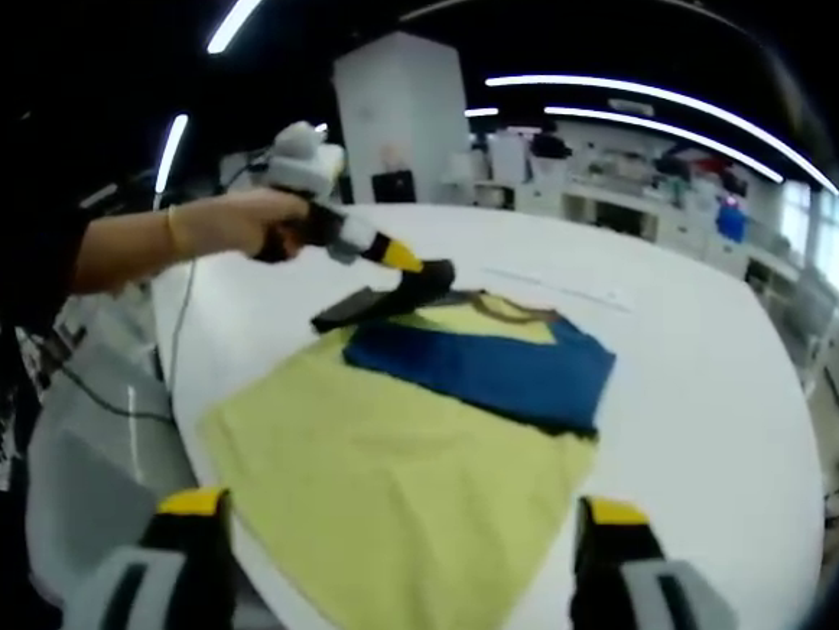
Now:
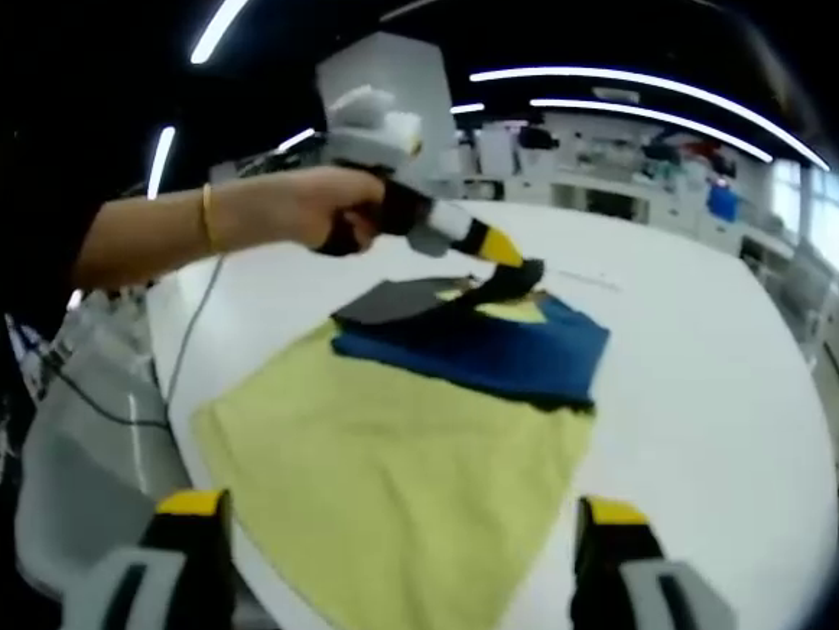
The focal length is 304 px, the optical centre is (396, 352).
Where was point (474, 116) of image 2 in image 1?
[488, 120]
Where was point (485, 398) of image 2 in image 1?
[494, 418]
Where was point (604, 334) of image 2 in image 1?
[610, 359]
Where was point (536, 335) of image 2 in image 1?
[544, 358]
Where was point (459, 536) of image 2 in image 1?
[465, 552]
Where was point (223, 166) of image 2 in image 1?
[234, 157]
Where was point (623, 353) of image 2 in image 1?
[627, 376]
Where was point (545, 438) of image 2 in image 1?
[549, 462]
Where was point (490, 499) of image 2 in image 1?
[495, 517]
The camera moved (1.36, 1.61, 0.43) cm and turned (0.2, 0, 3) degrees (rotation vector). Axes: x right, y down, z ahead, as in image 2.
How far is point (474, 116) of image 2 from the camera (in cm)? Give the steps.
Same point in image 1: (488, 120)
Lens distortion: too large to triangulate
Estimated depth ≈ 391.9 cm
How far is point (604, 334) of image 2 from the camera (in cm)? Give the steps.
Same point in image 1: (610, 359)
Lens distortion: too large to triangulate
Estimated depth ≈ 29.8 cm
